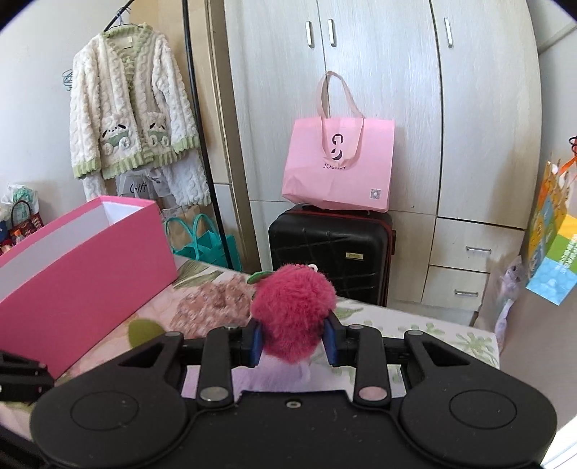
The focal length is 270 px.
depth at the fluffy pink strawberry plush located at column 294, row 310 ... 11.8 cm
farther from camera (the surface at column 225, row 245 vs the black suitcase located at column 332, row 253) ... The surface at column 225, row 245
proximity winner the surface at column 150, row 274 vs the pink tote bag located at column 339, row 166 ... The surface at column 150, row 274
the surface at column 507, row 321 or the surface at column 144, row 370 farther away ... The surface at column 507, row 321
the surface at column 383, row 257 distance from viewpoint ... 70.2 cm
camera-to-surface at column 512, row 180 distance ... 59.7 cm
